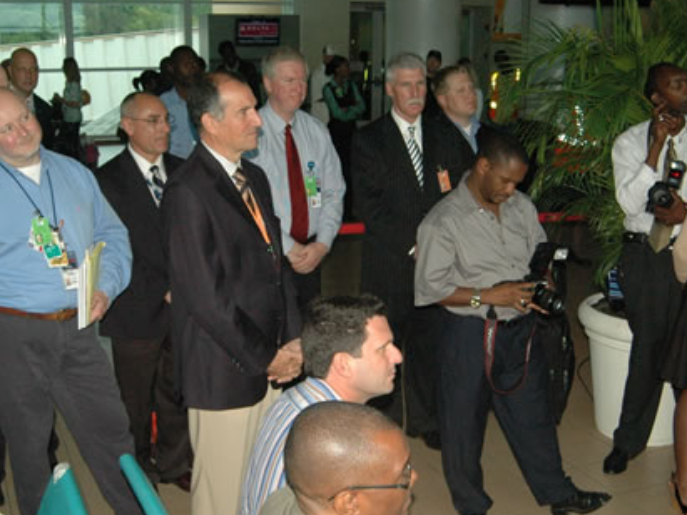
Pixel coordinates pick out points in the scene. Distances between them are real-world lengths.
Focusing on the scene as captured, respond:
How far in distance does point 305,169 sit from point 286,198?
0.23 metres

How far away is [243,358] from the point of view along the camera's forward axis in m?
3.01

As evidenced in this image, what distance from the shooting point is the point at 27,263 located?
124 inches

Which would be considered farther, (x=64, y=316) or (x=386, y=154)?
(x=386, y=154)

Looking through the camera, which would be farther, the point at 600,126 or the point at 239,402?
the point at 600,126

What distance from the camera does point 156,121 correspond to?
3869mm

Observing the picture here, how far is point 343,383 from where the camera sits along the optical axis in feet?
7.95

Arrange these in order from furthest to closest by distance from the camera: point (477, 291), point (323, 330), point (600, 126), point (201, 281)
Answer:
point (600, 126)
point (477, 291)
point (201, 281)
point (323, 330)

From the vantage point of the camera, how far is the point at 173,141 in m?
5.88

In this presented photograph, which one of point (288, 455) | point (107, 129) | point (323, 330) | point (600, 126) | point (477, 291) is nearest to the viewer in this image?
point (288, 455)

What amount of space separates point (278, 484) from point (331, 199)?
257 centimetres

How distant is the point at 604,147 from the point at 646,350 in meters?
1.02

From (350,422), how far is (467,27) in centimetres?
1726

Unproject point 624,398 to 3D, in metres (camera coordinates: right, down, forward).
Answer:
(1.36, 0.69, 4.33)

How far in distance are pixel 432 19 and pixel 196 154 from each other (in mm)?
9415

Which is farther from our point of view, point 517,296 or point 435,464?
point 435,464

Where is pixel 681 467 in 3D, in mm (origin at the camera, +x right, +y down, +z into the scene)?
(1477, 917, 3884)

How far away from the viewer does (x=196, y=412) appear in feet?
10.3

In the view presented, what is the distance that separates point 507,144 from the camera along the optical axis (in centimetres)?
337

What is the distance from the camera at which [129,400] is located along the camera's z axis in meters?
4.13

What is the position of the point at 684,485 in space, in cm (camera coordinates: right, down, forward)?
(149, 99, 386)

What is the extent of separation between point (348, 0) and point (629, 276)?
543 inches

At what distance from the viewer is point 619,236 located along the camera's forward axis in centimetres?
454
